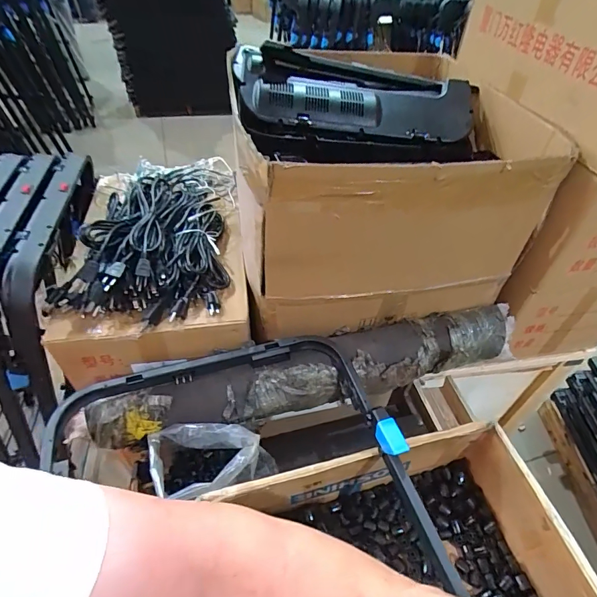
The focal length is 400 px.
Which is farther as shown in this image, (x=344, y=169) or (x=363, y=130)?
(x=363, y=130)

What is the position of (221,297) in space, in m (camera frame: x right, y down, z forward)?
(-0.147, -0.002, 0.771)

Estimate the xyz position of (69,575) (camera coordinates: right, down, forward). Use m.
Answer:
(-0.132, 0.161, 0.232)

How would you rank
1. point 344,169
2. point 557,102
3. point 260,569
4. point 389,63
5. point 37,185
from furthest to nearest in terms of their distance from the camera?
point 389,63
point 37,185
point 557,102
point 344,169
point 260,569

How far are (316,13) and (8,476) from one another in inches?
94.24

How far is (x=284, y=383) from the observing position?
72.2 cm

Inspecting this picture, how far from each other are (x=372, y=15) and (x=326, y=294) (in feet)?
7.15

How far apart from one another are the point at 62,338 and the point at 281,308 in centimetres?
37.7

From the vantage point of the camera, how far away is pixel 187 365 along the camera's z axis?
69.7 centimetres

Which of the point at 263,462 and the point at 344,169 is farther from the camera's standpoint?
the point at 263,462

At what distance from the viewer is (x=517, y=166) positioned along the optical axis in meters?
0.60

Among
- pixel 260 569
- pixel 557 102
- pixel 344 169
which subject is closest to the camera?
pixel 260 569

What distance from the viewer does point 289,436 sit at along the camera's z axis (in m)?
0.89

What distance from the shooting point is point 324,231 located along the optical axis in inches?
25.06

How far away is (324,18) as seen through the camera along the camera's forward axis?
2089mm

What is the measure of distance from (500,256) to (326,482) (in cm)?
53.3

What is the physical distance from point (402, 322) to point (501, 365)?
1.184 feet

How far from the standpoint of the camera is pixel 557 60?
666 millimetres

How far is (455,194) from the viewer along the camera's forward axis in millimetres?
615

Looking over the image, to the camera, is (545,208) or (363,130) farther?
(363,130)

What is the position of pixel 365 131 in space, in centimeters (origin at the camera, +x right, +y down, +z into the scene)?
(13.4, -33.2, 78.6)

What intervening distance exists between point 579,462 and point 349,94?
152.3 centimetres

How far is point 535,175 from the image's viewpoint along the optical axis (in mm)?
628
